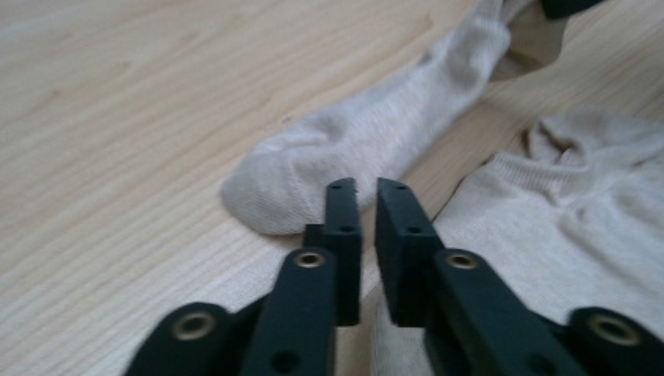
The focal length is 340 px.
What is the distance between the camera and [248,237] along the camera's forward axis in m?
0.141

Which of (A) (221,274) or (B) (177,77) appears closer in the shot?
(A) (221,274)

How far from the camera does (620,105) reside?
0.179m

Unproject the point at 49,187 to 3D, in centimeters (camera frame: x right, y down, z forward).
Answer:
(-13.5, -0.1, 16.1)

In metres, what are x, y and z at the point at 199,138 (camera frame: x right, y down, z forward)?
(-0.069, -0.026, 0.175)

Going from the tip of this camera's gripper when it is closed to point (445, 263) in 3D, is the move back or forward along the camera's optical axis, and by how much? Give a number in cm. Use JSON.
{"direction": "back", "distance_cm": 4.8}

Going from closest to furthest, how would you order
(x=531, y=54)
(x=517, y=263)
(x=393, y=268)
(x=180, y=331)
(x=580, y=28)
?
1. (x=180, y=331)
2. (x=393, y=268)
3. (x=517, y=263)
4. (x=531, y=54)
5. (x=580, y=28)

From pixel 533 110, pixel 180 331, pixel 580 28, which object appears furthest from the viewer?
pixel 580 28

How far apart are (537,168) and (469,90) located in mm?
43

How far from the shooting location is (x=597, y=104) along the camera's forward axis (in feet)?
0.592

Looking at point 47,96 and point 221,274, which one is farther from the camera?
point 47,96

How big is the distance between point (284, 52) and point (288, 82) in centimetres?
3.1

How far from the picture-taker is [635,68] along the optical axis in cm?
19.7

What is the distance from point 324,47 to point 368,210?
0.132m

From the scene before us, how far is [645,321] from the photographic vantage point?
0.115 meters

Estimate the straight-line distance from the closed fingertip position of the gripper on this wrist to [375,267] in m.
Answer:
0.023

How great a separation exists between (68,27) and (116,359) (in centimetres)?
25.0

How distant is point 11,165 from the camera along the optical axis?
0.556ft

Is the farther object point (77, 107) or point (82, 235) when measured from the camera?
point (77, 107)

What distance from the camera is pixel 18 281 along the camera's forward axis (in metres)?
0.133

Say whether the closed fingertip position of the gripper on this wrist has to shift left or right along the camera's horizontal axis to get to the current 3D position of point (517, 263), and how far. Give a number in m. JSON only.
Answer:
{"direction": "right", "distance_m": 0.061}

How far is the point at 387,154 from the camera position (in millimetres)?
115

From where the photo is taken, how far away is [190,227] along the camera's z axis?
0.145 m

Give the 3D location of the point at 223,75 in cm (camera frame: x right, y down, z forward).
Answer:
(-6.6, -6.8, 20.6)

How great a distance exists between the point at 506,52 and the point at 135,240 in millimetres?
181

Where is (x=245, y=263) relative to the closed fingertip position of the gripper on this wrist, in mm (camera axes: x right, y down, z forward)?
(-44, 22, 21)
